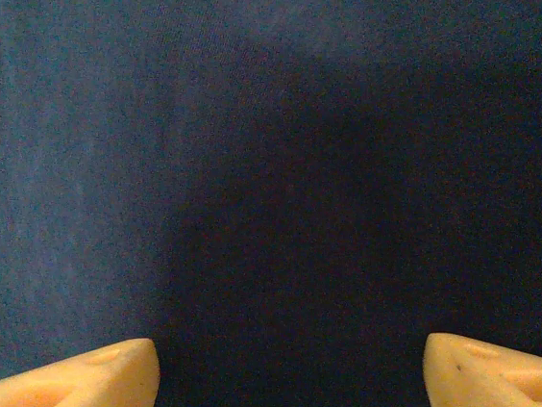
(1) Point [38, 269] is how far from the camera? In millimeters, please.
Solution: Maybe 109 millimeters.
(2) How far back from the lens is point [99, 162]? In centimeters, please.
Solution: It's 10.5 centimeters away.
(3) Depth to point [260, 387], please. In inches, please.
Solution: Roughly 4.0 inches from the viewpoint.
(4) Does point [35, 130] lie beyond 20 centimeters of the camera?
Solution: No.
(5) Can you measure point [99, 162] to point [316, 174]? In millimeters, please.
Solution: Best guess: 60 millimeters.
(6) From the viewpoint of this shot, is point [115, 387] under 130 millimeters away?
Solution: Yes.
